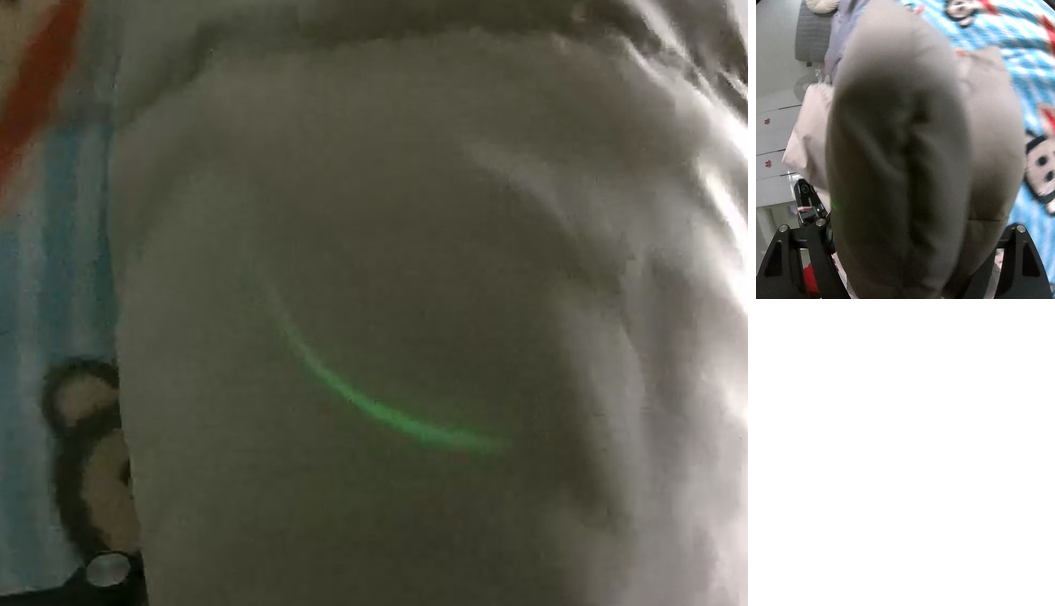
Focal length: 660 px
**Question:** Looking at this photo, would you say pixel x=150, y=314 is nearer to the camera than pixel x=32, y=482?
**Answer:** Yep.

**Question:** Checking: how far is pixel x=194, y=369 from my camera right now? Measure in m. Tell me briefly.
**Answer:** Pixel x=194, y=369 sits about 0.073 meters away.

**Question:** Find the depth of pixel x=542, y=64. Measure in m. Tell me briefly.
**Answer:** Approximately 0.067 meters.

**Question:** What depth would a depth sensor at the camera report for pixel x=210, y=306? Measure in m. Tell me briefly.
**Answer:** 0.073 meters, roughly.

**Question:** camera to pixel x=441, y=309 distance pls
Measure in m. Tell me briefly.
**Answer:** Estimated at 0.064 meters.

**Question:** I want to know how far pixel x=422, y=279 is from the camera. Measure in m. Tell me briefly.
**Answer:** Somewhere near 0.064 meters.

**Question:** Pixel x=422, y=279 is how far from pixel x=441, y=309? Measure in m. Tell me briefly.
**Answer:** The distance is about 0.003 meters.

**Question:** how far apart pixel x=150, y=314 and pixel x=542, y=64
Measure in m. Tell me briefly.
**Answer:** About 0.055 meters.

